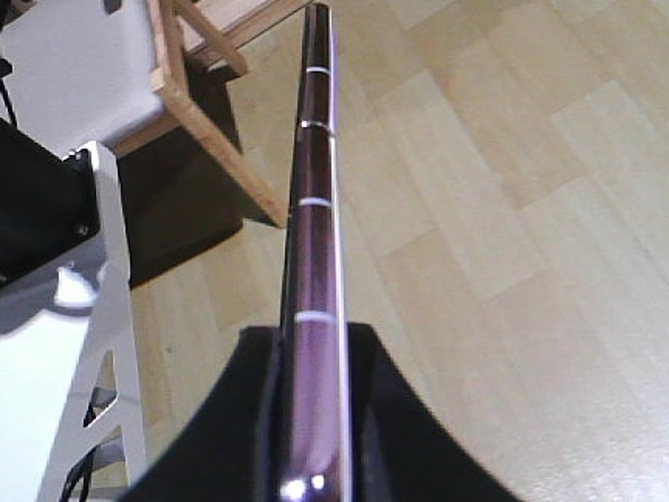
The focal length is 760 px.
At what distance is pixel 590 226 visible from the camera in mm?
1189

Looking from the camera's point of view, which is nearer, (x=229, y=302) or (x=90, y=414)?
(x=90, y=414)

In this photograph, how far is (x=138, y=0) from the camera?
4.167 feet

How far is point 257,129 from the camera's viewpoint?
1.652 meters

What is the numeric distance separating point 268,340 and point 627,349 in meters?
1.072

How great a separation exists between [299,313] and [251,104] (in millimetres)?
1627

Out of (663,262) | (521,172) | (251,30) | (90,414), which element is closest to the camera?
(90,414)

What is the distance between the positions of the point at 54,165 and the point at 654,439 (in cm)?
84.5

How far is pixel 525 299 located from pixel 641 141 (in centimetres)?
31.1

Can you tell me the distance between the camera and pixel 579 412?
1.093 meters

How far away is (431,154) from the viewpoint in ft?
4.524

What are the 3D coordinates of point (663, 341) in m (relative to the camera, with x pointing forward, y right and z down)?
(1.085, 0.448, 0.122)

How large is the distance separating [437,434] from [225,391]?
0.095 ft

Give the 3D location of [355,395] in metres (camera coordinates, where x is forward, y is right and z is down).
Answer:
(0.102, 0.003, 0.019)

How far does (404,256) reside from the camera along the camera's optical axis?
1.314 metres

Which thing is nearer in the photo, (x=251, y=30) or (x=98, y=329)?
(x=98, y=329)

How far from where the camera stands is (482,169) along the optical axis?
4.331 feet

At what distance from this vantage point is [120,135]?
46.34 inches

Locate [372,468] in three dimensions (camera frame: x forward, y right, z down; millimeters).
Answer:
(90, 4, 24)

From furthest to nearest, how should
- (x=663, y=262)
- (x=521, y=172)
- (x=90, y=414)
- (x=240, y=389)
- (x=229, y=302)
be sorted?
(x=229, y=302) > (x=521, y=172) > (x=663, y=262) > (x=90, y=414) > (x=240, y=389)

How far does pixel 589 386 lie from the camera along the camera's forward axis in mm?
1104

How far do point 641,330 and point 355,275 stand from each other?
18.22 inches

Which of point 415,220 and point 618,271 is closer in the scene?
point 618,271
